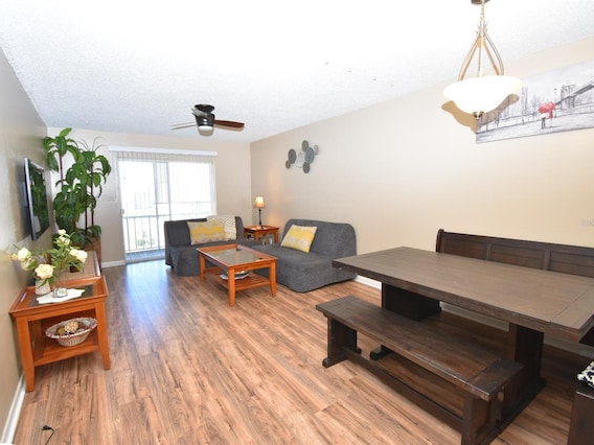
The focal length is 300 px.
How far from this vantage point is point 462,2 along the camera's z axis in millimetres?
1796

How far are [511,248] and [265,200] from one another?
4.45 m

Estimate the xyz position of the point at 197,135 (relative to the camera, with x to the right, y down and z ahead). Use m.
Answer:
(-1.91, -1.66, 5.61)

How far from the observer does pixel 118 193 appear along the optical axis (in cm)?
526

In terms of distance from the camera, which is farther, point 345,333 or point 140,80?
point 140,80

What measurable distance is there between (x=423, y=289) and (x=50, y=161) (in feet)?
14.5

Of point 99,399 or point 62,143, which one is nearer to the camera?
point 99,399

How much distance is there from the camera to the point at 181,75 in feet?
8.85

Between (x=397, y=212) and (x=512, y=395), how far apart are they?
2.17 meters

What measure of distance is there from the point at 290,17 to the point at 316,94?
1.51 m

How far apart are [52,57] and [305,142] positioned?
3.34 m

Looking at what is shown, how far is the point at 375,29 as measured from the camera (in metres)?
2.05

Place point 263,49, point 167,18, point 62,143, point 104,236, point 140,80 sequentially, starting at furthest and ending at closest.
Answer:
point 104,236 > point 62,143 > point 140,80 > point 263,49 > point 167,18

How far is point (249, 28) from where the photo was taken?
77.8 inches

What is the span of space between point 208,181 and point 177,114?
236cm

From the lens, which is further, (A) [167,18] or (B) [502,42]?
(B) [502,42]

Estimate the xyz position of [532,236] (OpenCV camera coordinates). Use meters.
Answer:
(1.99, 0.12, 2.62)

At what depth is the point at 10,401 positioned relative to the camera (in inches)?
65.5

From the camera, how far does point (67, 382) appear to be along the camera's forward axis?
2044 millimetres

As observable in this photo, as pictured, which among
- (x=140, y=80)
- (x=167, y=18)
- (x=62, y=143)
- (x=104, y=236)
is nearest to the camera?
(x=167, y=18)

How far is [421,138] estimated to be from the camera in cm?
336

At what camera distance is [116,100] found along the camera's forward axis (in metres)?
3.36

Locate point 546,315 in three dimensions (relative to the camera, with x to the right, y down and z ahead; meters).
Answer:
(1.10, 0.41, 1.37)
